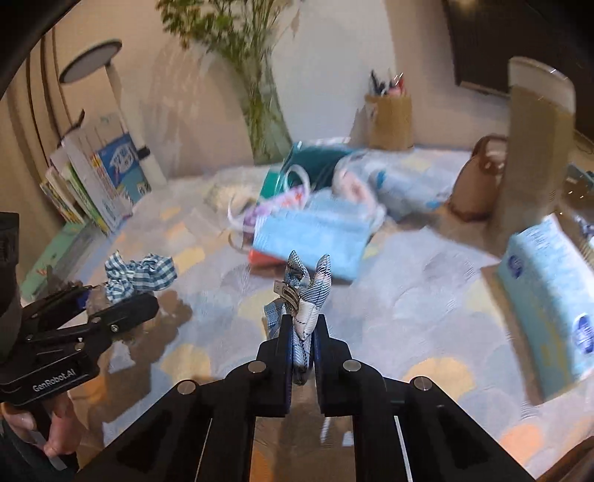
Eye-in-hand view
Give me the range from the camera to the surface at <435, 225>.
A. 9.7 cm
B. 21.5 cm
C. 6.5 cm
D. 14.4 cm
B
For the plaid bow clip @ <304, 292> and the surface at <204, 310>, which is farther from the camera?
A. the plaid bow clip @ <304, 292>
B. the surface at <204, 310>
B
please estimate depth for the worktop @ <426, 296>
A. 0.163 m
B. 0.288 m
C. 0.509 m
A
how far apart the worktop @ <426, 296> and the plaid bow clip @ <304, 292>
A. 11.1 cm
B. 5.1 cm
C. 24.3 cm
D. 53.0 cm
A
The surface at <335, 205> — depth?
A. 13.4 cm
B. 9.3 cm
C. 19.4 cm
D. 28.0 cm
C
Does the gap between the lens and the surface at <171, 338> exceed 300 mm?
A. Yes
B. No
B
